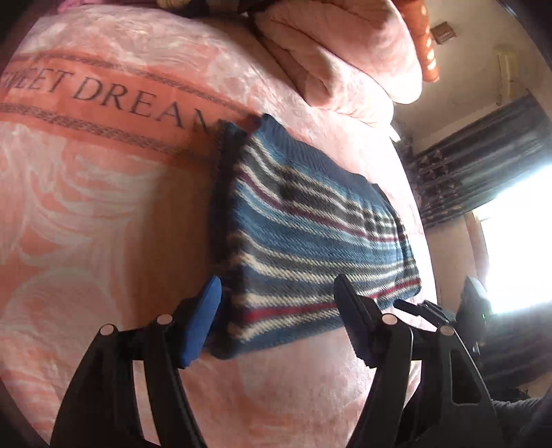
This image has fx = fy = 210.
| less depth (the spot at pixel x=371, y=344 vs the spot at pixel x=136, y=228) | the spot at pixel x=371, y=344 |
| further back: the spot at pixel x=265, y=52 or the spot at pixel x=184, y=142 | the spot at pixel x=265, y=52 |
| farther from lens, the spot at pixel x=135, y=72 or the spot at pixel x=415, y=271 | the spot at pixel x=415, y=271 |
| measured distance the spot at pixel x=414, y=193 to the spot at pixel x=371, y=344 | 2824 mm |
